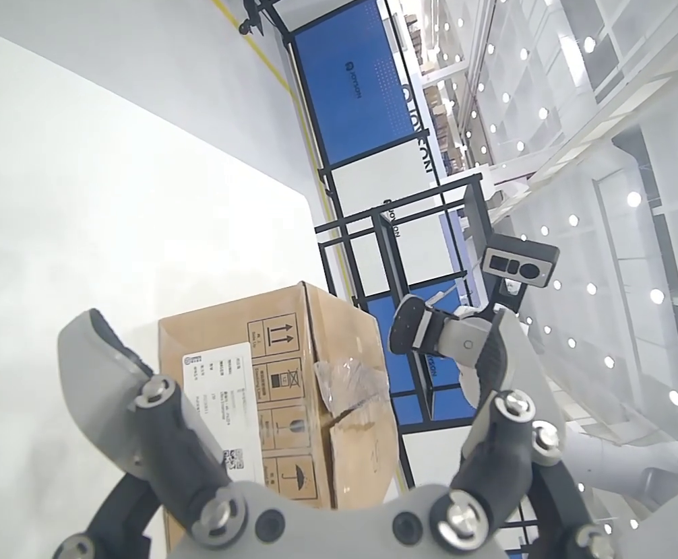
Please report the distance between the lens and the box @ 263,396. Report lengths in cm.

~26.2 centimeters.

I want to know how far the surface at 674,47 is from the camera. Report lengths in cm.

~304.7 centimeters.

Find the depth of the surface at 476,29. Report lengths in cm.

~473.6 centimeters.

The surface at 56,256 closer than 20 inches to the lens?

Yes.

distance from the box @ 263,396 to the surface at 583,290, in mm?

~6180 millimeters.

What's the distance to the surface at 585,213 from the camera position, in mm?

~4923 millimeters.

